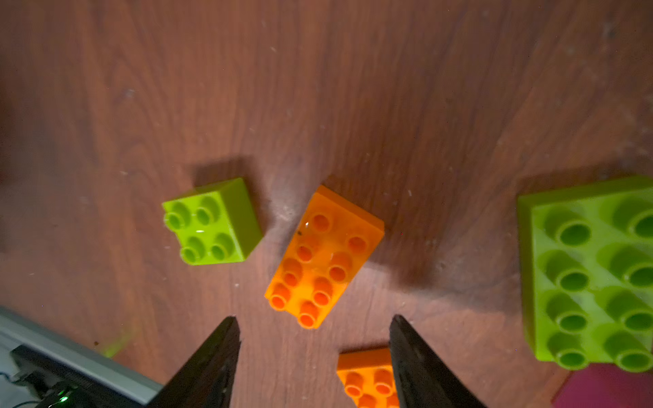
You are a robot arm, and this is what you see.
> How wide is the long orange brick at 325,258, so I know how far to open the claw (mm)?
31 mm
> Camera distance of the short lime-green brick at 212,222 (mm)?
95 mm
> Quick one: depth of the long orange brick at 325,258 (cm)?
9.9 cm
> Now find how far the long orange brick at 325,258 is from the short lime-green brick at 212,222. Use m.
0.050 m
